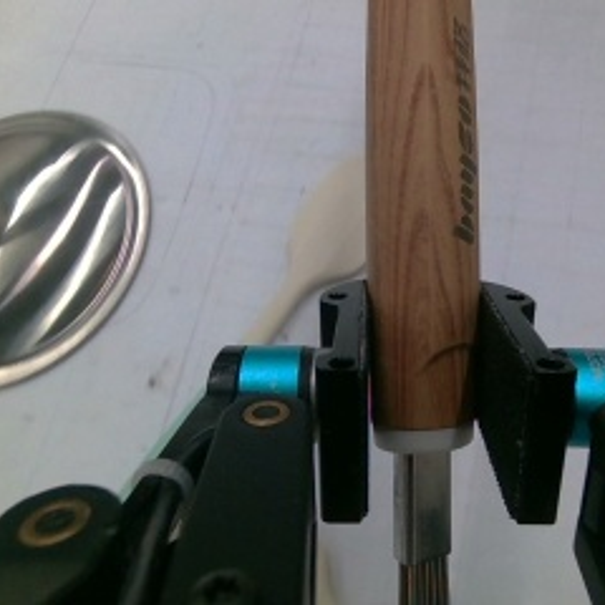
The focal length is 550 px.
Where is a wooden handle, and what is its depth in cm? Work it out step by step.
Pixel: (422, 74)
Edges: (369, 215), (477, 215)
Apparent size = 477 − 369 = 108 px
Physical size ≈ 1.9 cm
Distance from the camera = focal length × physical size ÷ apparent size = 550 × 1.9 ÷ 108 = 9.7 cm
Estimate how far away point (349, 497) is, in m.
0.081
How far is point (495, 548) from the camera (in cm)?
19.3
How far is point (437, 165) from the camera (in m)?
0.090
